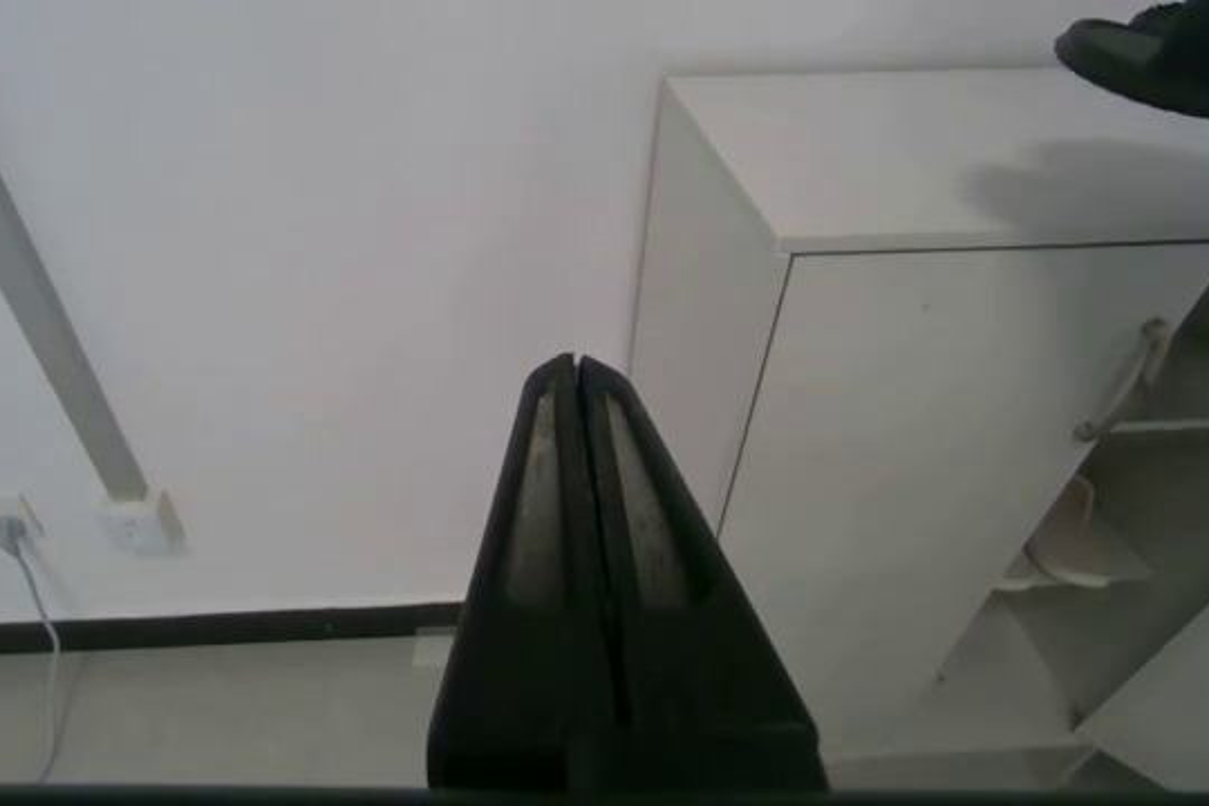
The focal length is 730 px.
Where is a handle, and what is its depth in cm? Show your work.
Position in the image: (1093, 428)
Opposite edges: (1094, 440), (1169, 325)
Size in the image = sqrt((1169 - 1094)**2 + (440 - 325)**2) = 137 px
True size ~ 7.6 cm
Distance = focal length * true size / size in the image = 730 * 7.6 / 137 = 40.5 cm
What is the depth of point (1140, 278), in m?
0.367
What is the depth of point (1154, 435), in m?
0.650
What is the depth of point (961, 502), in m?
0.474
